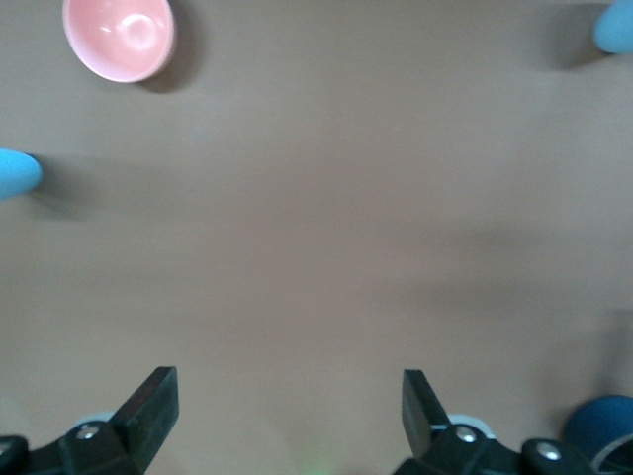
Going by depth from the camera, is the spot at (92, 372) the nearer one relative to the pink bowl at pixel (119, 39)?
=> no
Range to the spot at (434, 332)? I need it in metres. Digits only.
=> 0.607
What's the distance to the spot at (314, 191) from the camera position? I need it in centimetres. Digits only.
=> 56.2
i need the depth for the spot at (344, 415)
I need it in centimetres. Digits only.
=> 65.5
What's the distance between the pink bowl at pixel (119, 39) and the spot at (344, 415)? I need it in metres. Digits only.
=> 0.669
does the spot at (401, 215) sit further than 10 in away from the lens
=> yes
